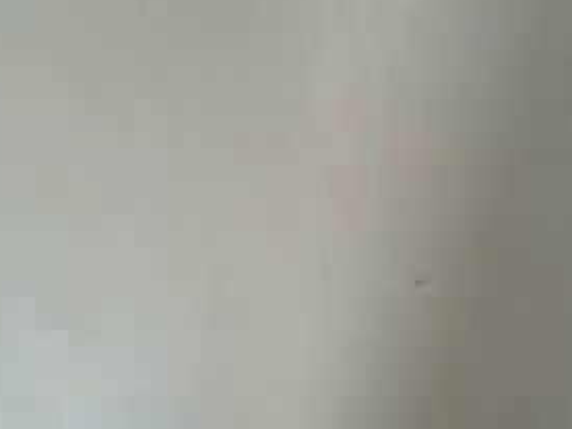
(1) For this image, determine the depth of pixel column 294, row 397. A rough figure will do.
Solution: 46 centimetres
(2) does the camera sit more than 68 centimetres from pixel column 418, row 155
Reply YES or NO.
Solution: NO
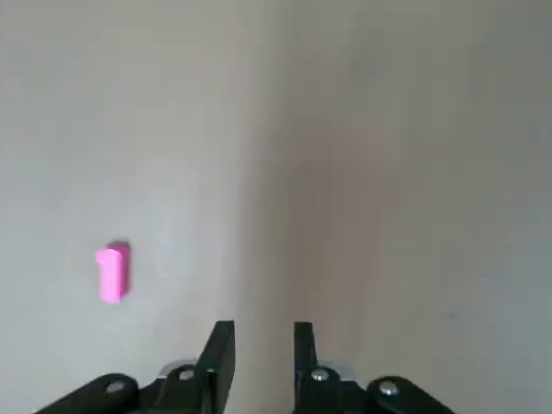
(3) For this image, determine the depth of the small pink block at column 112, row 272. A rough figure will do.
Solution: 27 centimetres
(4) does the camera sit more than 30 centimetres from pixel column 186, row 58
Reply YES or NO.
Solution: NO
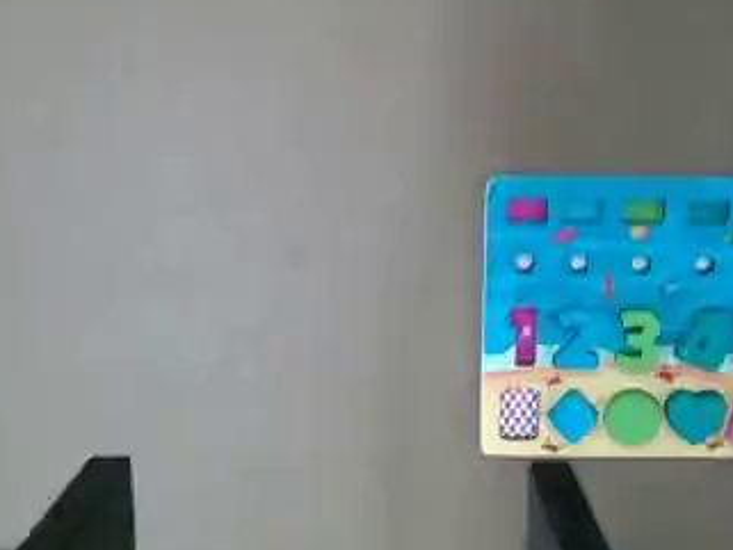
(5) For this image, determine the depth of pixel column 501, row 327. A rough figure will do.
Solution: 55 centimetres
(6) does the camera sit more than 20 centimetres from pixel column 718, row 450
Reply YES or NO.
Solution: YES
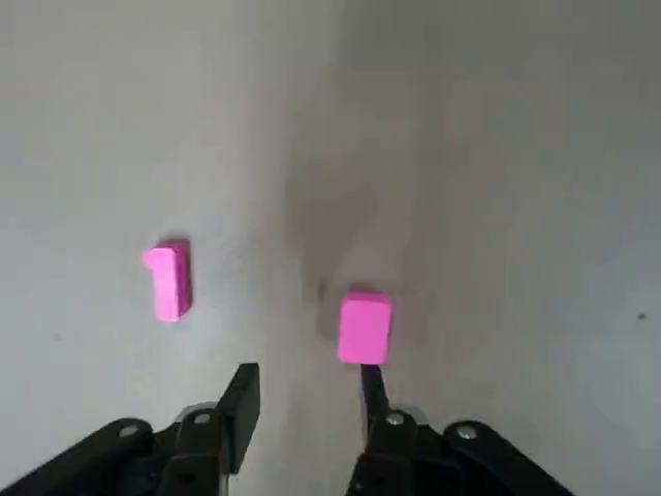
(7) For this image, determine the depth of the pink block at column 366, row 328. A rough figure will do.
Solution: 19 centimetres
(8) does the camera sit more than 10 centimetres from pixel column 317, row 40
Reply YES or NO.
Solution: YES
